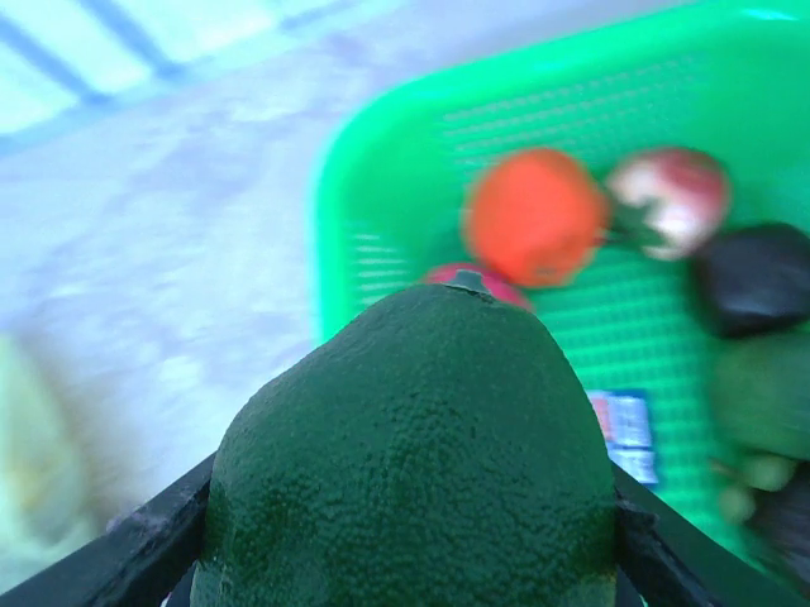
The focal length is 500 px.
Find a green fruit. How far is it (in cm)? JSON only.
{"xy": [423, 464], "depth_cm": 6.3}
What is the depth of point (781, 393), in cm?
20.3
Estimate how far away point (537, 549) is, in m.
0.063
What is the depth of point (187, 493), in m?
0.072
